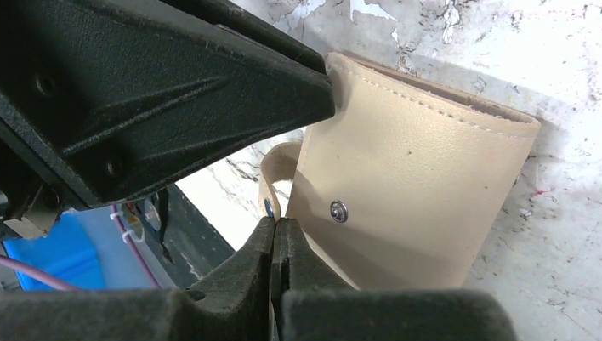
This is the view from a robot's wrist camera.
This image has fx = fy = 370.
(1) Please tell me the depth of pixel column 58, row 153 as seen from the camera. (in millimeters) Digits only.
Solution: 95
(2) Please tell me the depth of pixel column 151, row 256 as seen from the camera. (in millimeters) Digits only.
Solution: 398
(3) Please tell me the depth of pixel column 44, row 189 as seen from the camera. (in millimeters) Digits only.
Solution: 103
